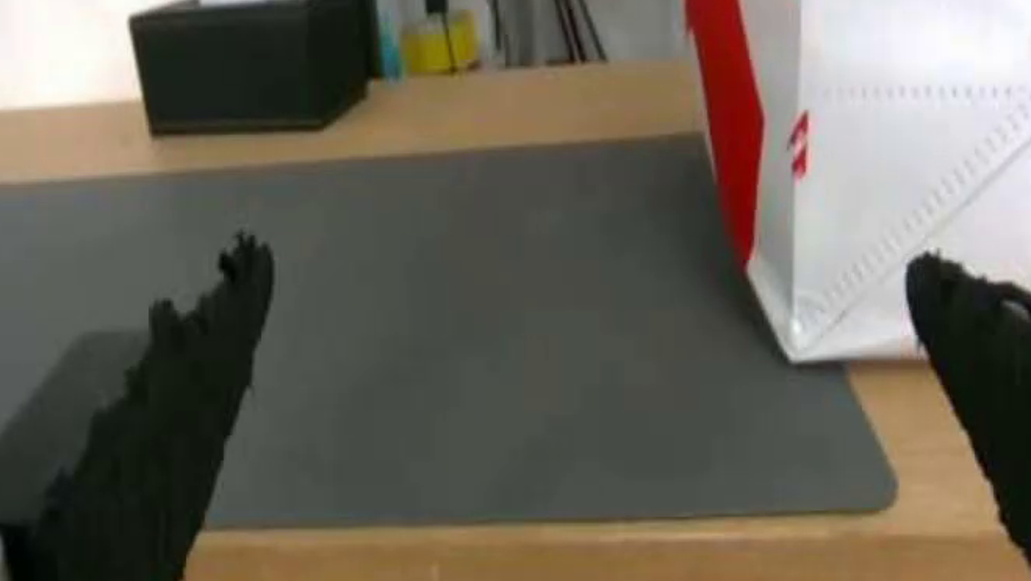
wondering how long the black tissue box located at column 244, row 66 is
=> approx. 23.1 centimeters
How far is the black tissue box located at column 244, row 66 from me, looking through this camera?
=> approx. 76.1 centimeters
